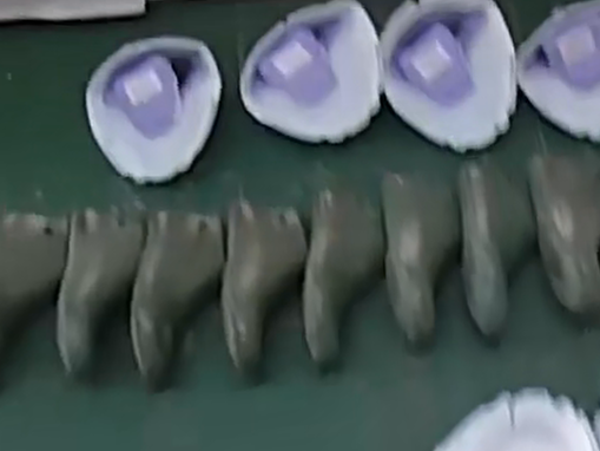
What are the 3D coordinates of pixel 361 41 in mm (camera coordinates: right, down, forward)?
(62, -185, 918)

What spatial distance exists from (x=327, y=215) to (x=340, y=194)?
0.032 meters

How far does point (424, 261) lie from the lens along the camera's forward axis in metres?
0.793

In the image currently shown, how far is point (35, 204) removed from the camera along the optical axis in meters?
0.970

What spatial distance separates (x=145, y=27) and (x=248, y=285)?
0.375m

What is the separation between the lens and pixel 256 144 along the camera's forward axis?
0.921 m

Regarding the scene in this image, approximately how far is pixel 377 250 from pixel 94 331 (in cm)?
24.6

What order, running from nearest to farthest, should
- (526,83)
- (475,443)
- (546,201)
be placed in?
(475,443) < (546,201) < (526,83)

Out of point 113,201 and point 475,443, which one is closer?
point 475,443

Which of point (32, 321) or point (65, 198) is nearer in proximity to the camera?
point (32, 321)

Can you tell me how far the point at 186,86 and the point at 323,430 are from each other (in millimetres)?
374

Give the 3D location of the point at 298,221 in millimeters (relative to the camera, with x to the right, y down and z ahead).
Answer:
(1, -5, 861)

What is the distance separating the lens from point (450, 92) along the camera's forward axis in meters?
0.892

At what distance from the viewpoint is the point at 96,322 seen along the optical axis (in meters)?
0.812

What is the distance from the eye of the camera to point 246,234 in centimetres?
85.1

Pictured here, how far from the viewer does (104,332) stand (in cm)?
81.2

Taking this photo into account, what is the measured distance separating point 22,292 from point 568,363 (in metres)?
0.463

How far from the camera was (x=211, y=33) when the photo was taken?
40.04 inches

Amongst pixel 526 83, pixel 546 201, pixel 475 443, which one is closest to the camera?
pixel 475 443

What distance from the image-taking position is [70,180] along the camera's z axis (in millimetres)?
971

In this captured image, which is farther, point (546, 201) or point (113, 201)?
point (113, 201)

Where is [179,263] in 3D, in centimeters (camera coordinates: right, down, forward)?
(-10.1, 3.1, 83.0)

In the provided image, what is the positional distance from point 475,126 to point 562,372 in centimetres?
25.2
